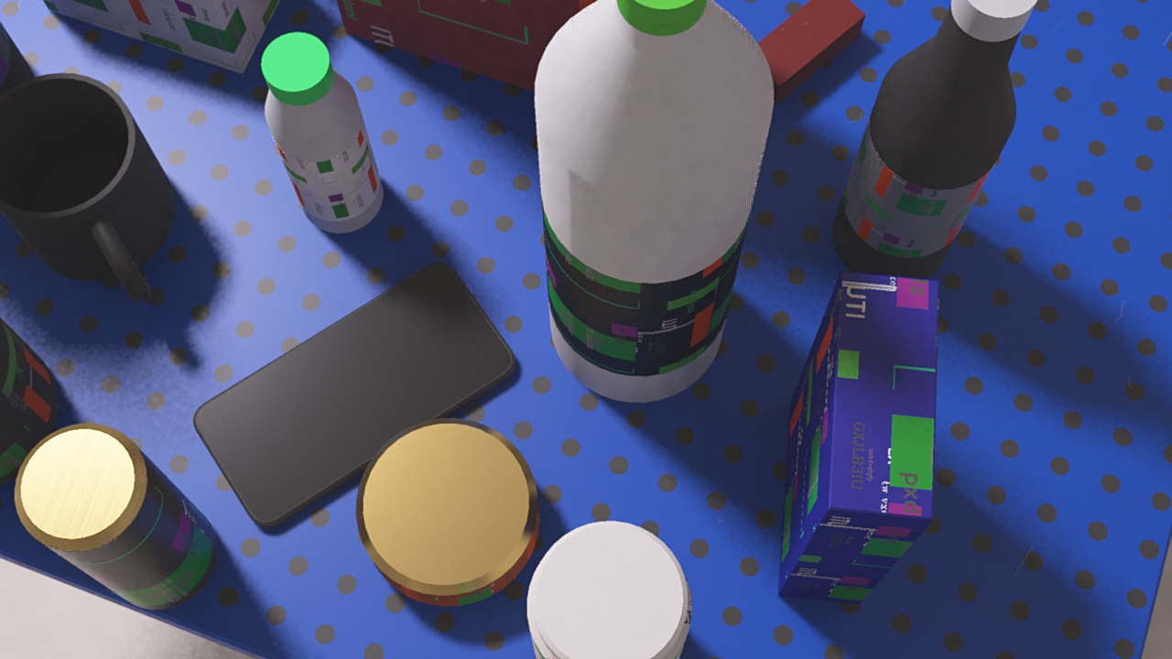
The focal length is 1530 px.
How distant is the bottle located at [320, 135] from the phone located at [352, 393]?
Around 13.2cm.
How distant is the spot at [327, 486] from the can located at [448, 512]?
Around 7.0cm.
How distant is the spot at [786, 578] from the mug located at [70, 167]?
Around 42.9cm.
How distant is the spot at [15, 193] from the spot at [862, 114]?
Around 44.3cm.
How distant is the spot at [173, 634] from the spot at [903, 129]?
Around 95.5cm.
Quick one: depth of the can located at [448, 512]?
Around 71.0cm.
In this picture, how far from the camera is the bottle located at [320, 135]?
Around 70.6cm.
